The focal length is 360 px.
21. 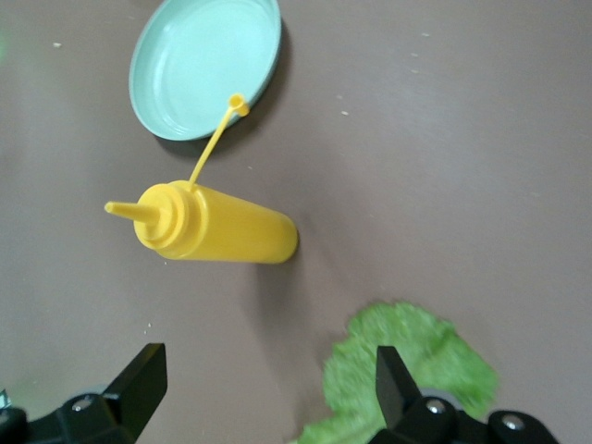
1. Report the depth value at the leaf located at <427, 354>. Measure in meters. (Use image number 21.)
~0.261 m
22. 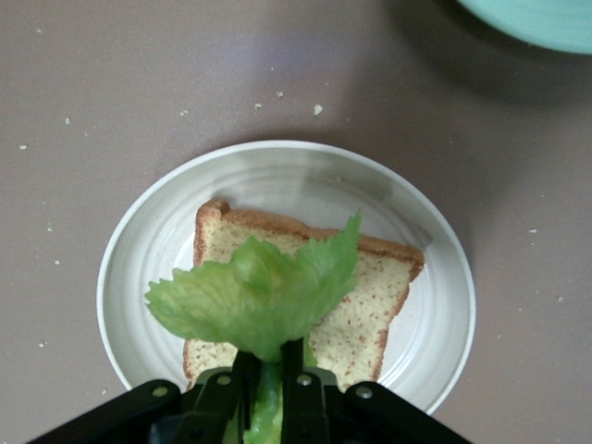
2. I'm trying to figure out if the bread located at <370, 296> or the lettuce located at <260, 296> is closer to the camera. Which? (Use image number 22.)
The lettuce
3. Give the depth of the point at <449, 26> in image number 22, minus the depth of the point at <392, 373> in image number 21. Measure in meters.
0.038 m
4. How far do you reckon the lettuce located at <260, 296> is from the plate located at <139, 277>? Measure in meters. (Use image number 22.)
~0.092 m
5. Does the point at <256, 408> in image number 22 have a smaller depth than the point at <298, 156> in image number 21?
Yes
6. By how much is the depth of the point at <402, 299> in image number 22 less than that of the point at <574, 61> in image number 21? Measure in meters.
0.076 m
